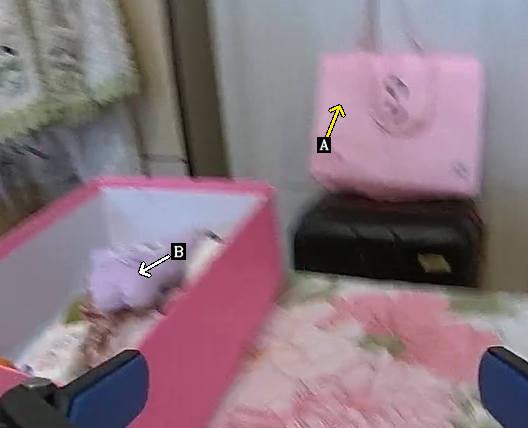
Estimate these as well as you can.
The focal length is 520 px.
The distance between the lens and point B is 393 millimetres.
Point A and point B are 685 millimetres apart.
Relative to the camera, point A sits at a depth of 987 millimetres.
